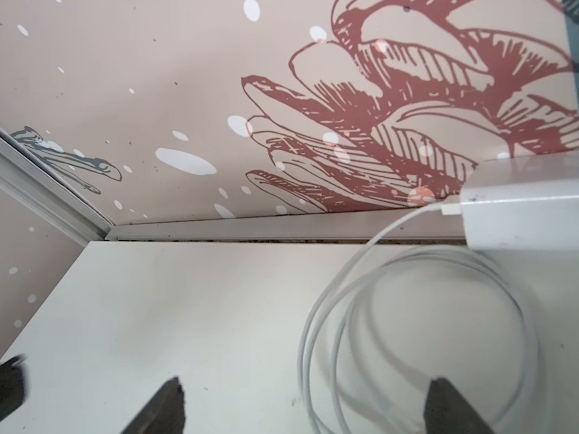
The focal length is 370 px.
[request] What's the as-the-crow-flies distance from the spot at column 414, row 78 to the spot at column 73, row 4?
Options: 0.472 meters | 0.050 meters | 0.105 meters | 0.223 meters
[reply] 0.223 meters
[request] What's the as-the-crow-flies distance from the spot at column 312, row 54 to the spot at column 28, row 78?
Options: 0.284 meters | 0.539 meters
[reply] 0.284 meters
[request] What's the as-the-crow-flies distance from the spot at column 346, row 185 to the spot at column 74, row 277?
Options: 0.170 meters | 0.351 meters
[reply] 0.351 meters
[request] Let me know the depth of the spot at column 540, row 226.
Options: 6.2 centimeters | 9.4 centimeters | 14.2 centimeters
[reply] 14.2 centimeters
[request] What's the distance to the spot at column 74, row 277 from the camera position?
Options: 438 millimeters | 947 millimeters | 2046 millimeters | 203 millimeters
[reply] 438 millimeters
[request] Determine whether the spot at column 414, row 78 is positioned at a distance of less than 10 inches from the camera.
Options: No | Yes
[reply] Yes
